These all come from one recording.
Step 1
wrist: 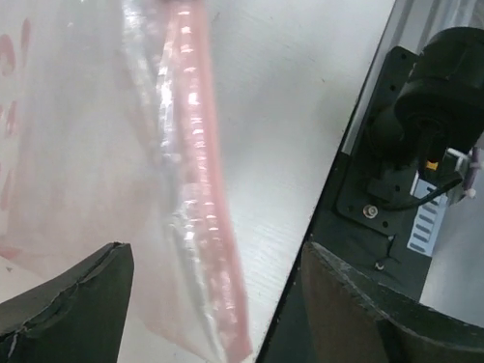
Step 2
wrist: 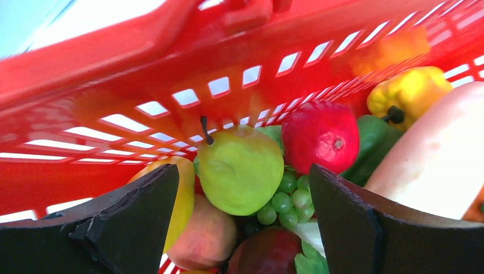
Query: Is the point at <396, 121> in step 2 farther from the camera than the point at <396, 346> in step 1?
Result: Yes
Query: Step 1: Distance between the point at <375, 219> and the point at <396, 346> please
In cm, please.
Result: Around 37.2 cm
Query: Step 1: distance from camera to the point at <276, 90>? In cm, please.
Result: Around 43.3 cm
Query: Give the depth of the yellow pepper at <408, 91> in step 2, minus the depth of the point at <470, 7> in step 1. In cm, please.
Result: -25.1 cm
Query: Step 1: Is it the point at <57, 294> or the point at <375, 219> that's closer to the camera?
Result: The point at <57, 294>
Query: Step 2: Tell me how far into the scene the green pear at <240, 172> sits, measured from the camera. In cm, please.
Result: Around 17.2 cm
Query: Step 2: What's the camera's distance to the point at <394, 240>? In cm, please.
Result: Around 6.4 cm
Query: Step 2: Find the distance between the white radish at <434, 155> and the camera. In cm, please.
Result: Around 19.3 cm
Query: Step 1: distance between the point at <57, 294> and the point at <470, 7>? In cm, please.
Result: Around 56.6 cm
